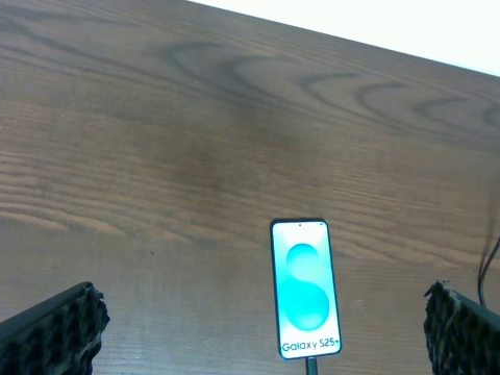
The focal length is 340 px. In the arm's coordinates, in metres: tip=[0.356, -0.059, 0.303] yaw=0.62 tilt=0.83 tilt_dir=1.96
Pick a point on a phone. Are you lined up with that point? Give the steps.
Phone: pixel (304, 285)
Going straight down, the gripper lands at: (198, 307)
Offset right in the image ≈ 0.124 m
Offset up in the image ≈ 0.026 m
Image right, in the arm's axes = (cos(yaw), sin(yaw)) = (cos(0.62), sin(0.62)) = (0.814, 0.581)
Image up, in the arm's axes = (-sin(yaw), cos(yaw)) = (-0.581, 0.814)
Move = offset right × image right + offset up × image up = 0.124 × (0.814, 0.581) + 0.026 × (-0.581, 0.814) = (0.086, 0.093) m
New position = tip + move = (0.356, -0.059) + (0.086, 0.093) = (0.442, 0.034) m
Length of the move = √(0.086² + 0.093²) = 0.127 m
Lined up (within 0.02 m)? 0.127 ≥ 0.02, so no
